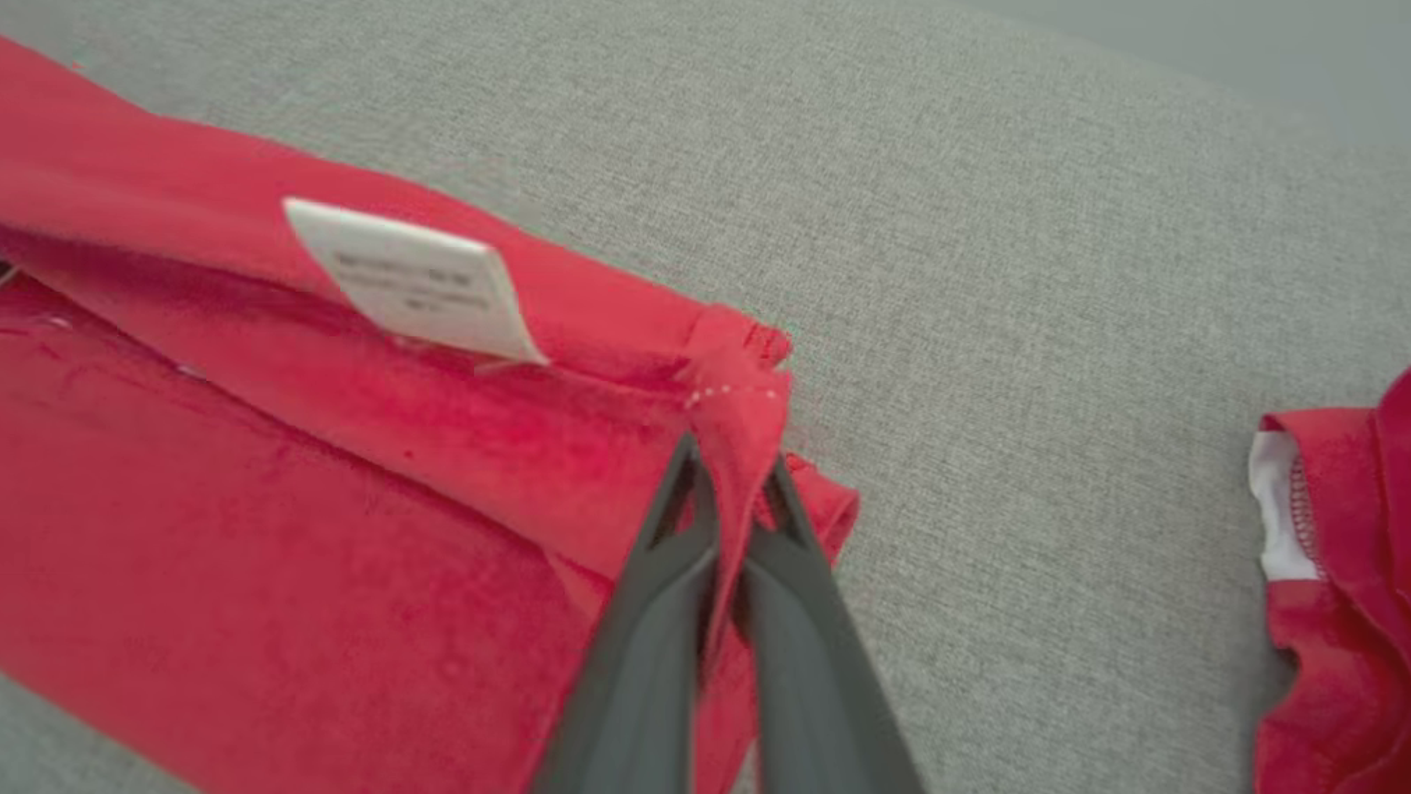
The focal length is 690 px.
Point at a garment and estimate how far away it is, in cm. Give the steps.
Location: (260, 519)
Edge pixels: (50, 699), (306, 156)
Span in the image = sqrt((306 - 50)^2 + (699 - 156)^2) = 600 px
True span: about 15.0 cm
Distance from the camera = focal length * true span / span in the image = 690 * 15.0 / 600 = 17.2 cm
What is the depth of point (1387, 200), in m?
0.255
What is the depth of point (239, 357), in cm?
17.8
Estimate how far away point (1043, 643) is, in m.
0.158
